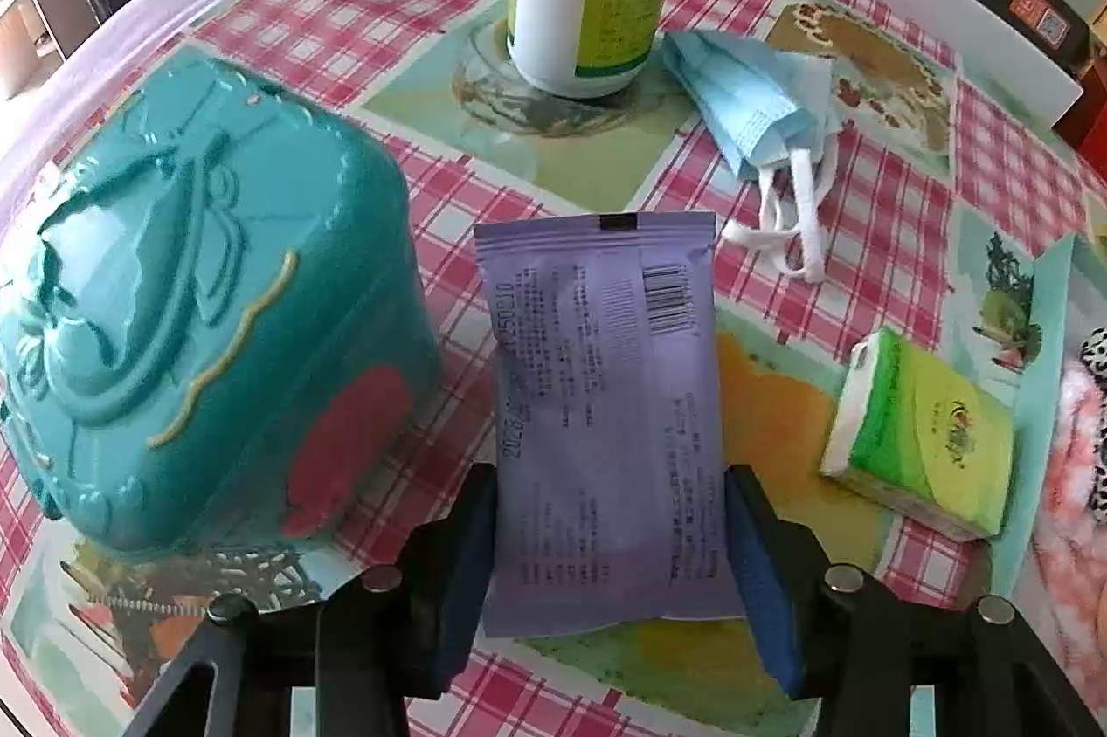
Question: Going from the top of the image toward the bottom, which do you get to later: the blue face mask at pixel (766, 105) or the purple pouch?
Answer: The purple pouch.

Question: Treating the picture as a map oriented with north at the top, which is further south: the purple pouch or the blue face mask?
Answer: The purple pouch.

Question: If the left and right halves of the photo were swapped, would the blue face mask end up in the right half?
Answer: No.

